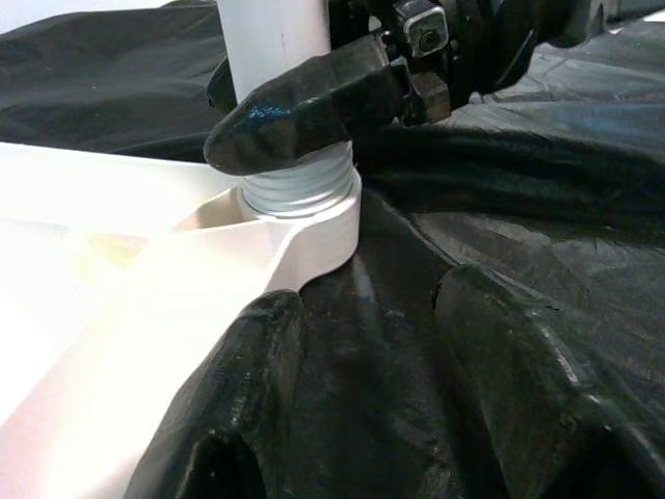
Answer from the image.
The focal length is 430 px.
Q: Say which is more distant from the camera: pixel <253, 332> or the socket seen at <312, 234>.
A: socket seen at <312, 234>
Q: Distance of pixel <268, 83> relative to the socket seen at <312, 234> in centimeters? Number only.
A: 6.0
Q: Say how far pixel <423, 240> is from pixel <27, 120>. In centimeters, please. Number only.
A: 28.2
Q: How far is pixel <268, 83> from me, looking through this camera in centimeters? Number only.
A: 13.3
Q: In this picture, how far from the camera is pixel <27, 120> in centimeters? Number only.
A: 28.4
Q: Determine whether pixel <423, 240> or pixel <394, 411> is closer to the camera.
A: pixel <394, 411>
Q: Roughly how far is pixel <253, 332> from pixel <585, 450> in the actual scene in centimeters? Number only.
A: 5.2
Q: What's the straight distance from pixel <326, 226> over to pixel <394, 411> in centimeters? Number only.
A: 7.4
